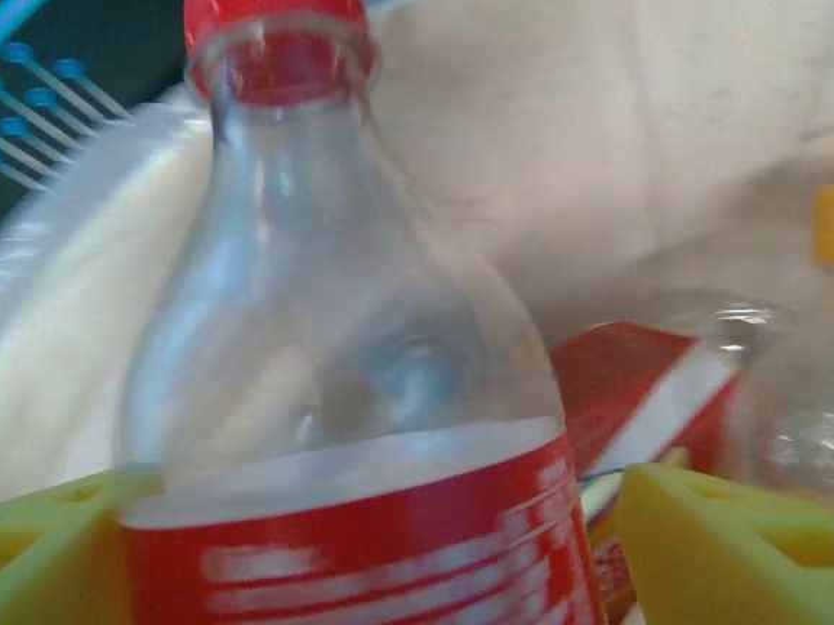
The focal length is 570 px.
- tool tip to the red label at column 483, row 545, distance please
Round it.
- 3 centimetres
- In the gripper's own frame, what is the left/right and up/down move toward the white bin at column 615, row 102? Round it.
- right 5 centimetres, then up 5 centimetres
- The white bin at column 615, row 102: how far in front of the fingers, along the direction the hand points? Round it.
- 7 centimetres
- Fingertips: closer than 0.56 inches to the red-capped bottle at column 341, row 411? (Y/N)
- N
